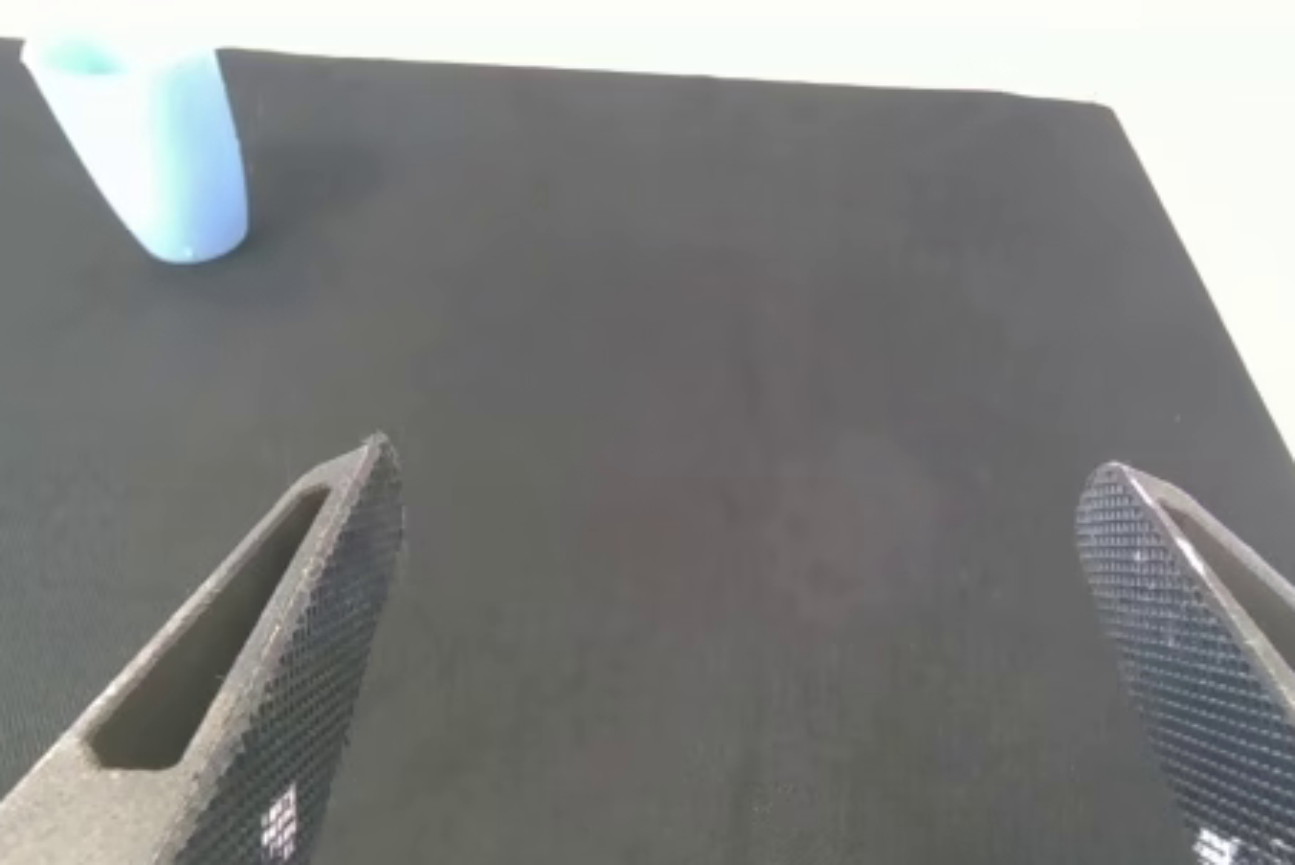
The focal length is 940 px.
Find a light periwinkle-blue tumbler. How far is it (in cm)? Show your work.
Pixel: (136, 99)
Endpoints: (90, 168), (225, 92)
Apparent size = √((225 - 90)² + (168 - 92)²) = 155 px
Actual size ≈ 7.2 cm
Distance = focal length · actual size / apparent size = 940 · 7.2 / 155 = 43.7 cm
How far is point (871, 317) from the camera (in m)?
0.466
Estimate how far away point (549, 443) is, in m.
0.403
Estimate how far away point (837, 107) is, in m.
0.608
